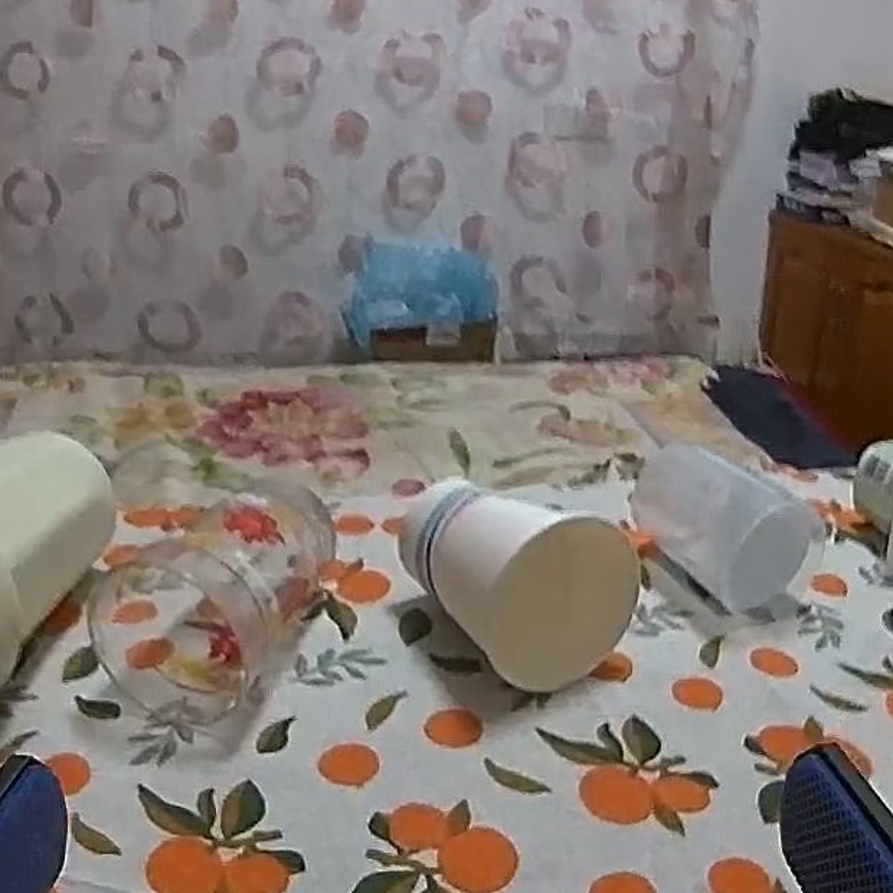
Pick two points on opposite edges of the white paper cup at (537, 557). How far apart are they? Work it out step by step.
Physical size ≈ 6.1 cm
Edge pixels: (459, 625), (588, 514)
Size in pixels = √((588 − 459)² + (625 − 514)²) = 170 px
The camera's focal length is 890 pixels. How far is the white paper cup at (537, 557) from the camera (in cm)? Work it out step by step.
Distance from the camera = focal length × physical size / size in pixels = 890 × 6.1 / 170 = 31.9 cm
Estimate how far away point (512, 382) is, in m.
1.529
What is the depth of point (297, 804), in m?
0.278
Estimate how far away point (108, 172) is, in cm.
198.5
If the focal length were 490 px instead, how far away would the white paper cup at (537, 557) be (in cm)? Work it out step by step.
Distance from the camera = focal length × physical size / size in pixels = 490 × 6.1 / 170 = 17.6 cm
